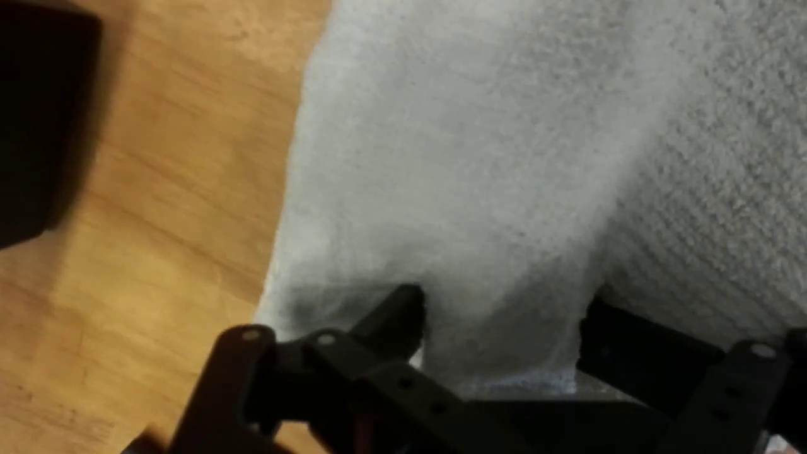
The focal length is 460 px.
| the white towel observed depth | 13 centimetres |
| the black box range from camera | 13 centimetres |
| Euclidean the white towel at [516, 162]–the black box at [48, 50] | 13 centimetres |
